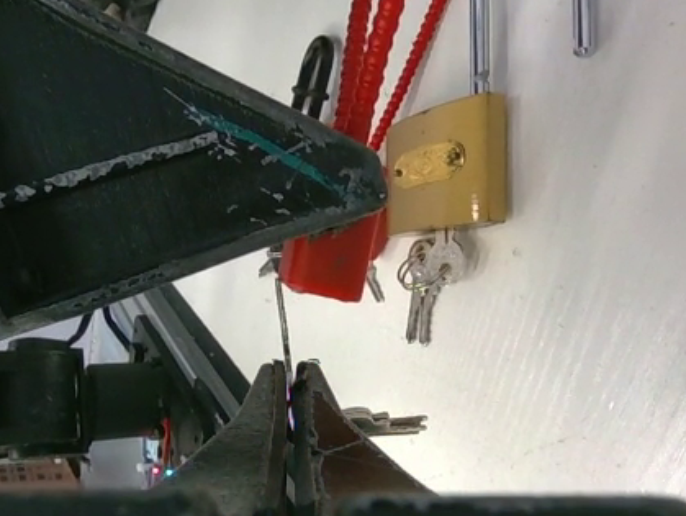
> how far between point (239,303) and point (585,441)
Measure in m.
around 0.268 m
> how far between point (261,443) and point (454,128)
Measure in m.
around 0.166 m
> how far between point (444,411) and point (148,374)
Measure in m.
around 0.323 m
